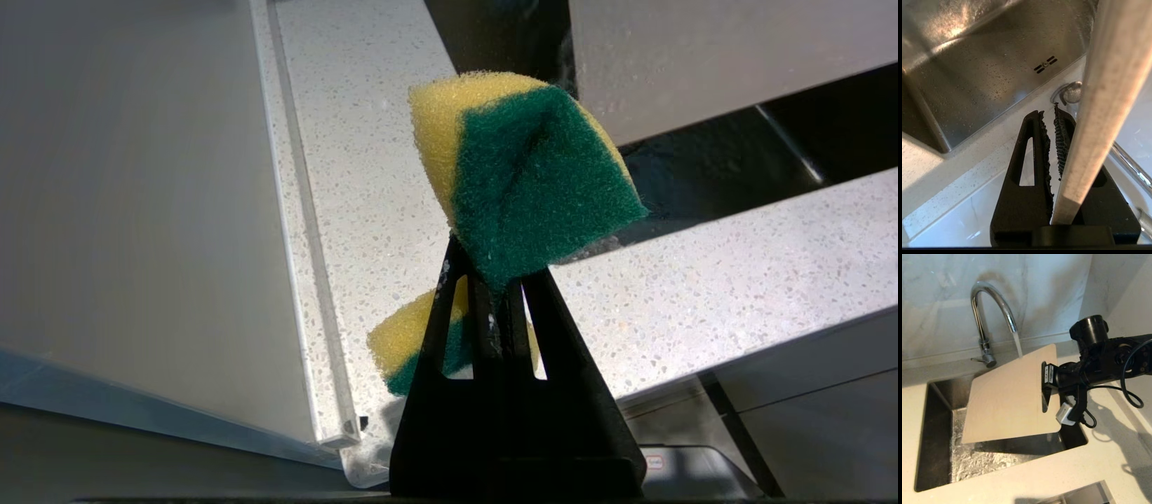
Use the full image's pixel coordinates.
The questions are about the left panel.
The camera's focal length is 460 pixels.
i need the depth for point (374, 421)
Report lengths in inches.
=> about 11.1 in
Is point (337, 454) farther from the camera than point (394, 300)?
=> no
